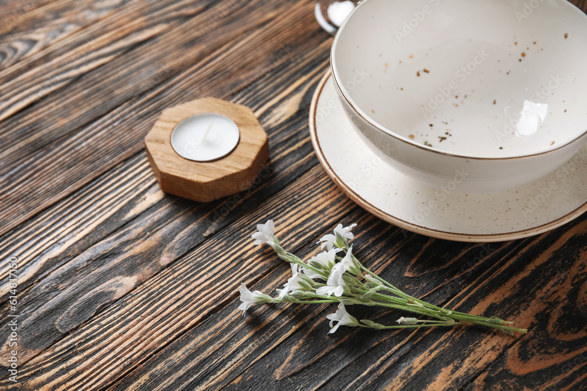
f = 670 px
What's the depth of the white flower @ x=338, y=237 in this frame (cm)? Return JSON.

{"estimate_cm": 35.3}

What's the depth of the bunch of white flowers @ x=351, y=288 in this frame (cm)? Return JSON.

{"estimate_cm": 34.5}

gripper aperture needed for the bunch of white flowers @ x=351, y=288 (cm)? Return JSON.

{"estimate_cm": 5.7}

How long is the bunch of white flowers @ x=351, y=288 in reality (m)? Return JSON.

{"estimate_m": 0.145}

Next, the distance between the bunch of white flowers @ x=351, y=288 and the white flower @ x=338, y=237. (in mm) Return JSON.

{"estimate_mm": 27}

